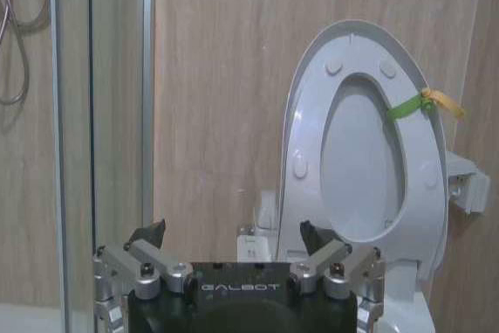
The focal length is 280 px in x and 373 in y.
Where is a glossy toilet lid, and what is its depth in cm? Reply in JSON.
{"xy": [364, 174], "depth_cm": 72.0}
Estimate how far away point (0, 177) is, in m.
1.027
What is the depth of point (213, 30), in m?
0.967
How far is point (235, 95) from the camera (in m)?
0.990
